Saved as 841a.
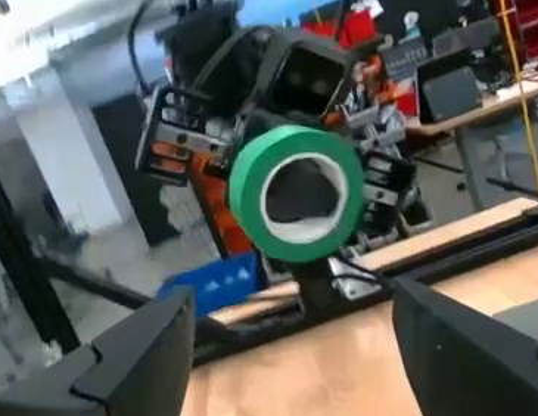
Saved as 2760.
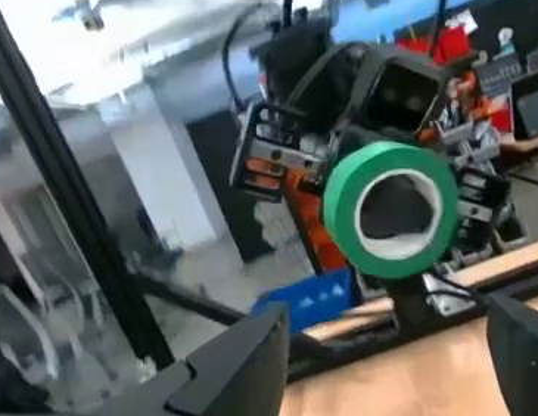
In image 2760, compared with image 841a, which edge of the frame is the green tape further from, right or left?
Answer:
left
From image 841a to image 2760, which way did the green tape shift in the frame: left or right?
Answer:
right
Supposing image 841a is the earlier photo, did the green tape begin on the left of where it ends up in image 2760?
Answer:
yes
